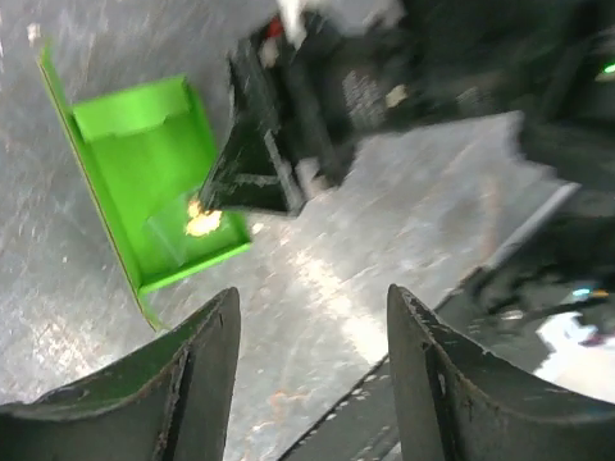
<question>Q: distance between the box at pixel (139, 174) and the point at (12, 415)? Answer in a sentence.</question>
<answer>distance from the box at pixel (139, 174) to the point at (12, 415) is roughly 33.6 centimetres</answer>
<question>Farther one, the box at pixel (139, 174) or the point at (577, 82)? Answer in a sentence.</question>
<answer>Comparing the point at (577, 82) and the box at pixel (139, 174), the more distant object is the box at pixel (139, 174).</answer>
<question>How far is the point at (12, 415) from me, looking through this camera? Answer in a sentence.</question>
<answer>The point at (12, 415) sits 4.2 centimetres from the camera.</answer>
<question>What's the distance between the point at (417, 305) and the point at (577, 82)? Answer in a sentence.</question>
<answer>The straight-line distance between the point at (417, 305) and the point at (577, 82) is 13.8 centimetres.</answer>
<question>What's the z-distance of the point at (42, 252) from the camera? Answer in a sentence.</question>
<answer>Along the camera's viewing axis, the point at (42, 252) is 34.4 centimetres out.</answer>
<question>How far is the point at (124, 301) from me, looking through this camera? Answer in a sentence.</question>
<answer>The point at (124, 301) lies at roughly 35.9 centimetres from the camera.</answer>
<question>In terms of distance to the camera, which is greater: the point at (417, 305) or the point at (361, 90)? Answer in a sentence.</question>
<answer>When the point at (417, 305) and the point at (361, 90) are compared by camera distance, the farther is the point at (361, 90).</answer>
